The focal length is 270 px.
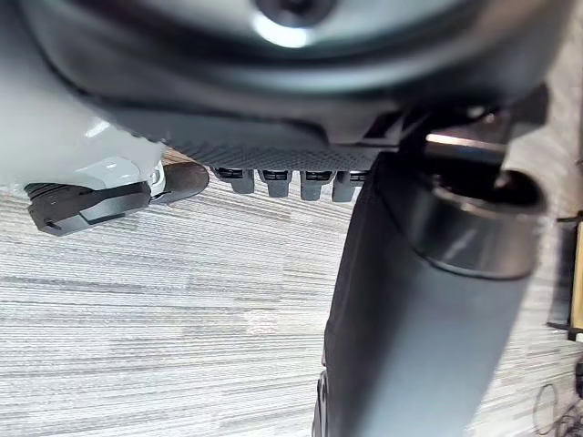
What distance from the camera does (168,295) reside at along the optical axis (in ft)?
1.860

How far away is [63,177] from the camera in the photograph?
219mm

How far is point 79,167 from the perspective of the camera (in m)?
0.204

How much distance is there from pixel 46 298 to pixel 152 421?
0.327 m

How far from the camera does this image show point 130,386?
54.9cm

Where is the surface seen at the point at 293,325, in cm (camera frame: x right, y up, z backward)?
(-2.4, -24.1, -70.2)

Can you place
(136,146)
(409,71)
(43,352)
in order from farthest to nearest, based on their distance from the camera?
(43,352) → (136,146) → (409,71)

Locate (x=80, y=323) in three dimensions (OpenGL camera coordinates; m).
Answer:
(-0.416, -0.170, -0.505)

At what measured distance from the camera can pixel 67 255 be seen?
49.0cm

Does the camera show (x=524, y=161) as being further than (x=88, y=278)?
Yes

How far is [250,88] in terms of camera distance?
4.4 cm

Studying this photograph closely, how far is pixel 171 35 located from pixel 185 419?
75.6cm

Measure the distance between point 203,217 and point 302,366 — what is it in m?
0.466

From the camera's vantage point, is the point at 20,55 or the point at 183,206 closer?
the point at 20,55

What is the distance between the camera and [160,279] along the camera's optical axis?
1.835 ft

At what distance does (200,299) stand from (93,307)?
19.1 cm

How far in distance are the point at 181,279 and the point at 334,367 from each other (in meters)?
0.583

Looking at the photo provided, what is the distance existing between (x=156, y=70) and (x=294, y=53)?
0.074ft

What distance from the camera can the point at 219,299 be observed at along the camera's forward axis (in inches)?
24.14

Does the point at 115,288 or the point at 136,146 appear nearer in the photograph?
the point at 136,146

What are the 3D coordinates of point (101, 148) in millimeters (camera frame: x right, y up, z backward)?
(-143, 60, -192)

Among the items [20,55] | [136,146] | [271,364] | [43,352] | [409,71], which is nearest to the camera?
[409,71]

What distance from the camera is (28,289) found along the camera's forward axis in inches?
18.43
